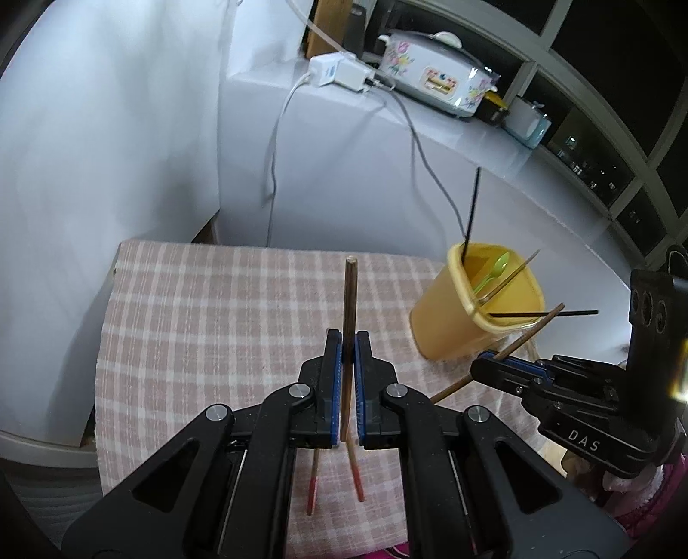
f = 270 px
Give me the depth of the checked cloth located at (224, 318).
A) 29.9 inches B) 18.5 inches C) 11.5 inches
C)
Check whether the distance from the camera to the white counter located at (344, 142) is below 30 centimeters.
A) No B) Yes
A)
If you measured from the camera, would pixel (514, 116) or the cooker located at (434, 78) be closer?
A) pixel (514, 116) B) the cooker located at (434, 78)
B)
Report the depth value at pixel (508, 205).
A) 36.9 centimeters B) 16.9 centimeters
A)
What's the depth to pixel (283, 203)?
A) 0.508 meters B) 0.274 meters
A)
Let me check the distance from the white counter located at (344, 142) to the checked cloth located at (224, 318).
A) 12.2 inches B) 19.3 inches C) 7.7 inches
A)
